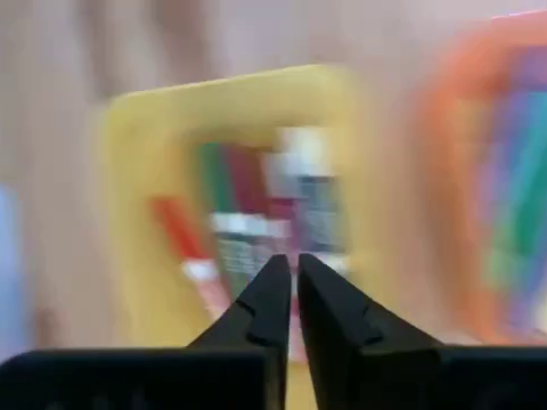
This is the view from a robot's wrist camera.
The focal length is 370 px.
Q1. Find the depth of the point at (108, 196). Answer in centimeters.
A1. Roughly 22.6 cm.

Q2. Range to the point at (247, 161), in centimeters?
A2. I'd estimate 22.1 cm.

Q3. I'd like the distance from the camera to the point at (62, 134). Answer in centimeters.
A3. Roughly 22.5 cm from the viewpoint.

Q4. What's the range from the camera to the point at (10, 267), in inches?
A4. It's roughly 8.7 in from the lens.

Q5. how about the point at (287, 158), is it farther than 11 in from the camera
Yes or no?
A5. No.

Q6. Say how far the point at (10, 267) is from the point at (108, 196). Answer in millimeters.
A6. Best guess: 75 mm.

